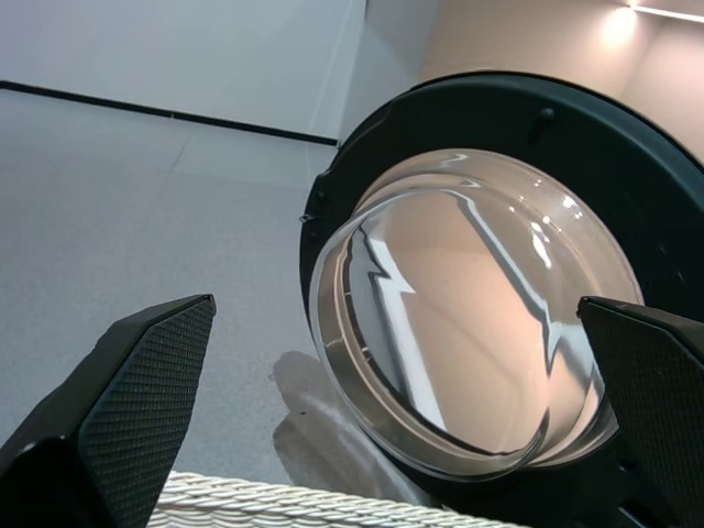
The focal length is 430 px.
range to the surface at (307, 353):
769 mm.
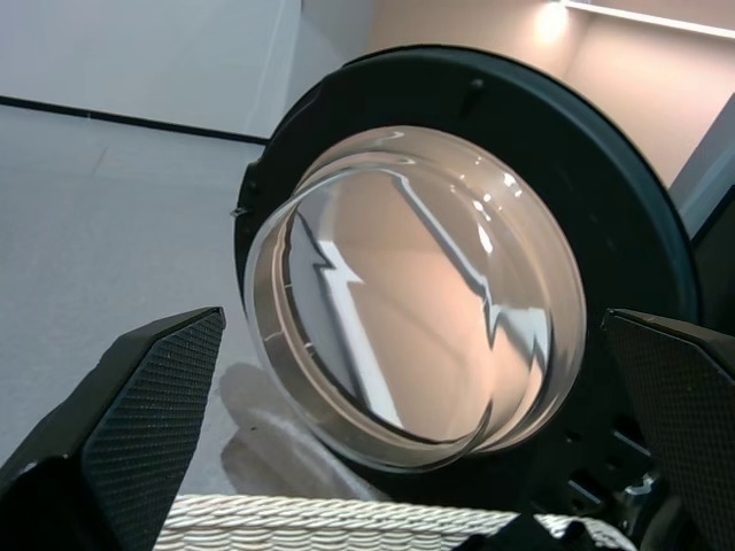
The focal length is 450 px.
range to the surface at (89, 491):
61 mm.
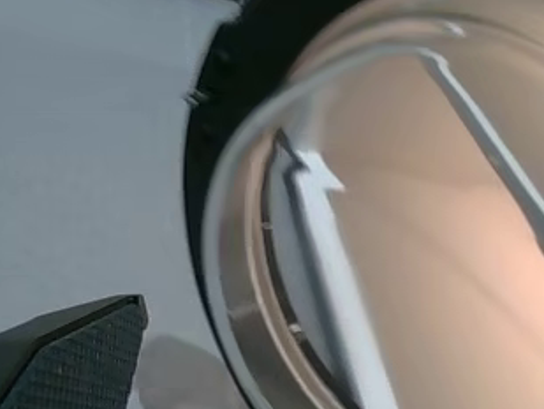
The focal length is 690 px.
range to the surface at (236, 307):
396 mm.
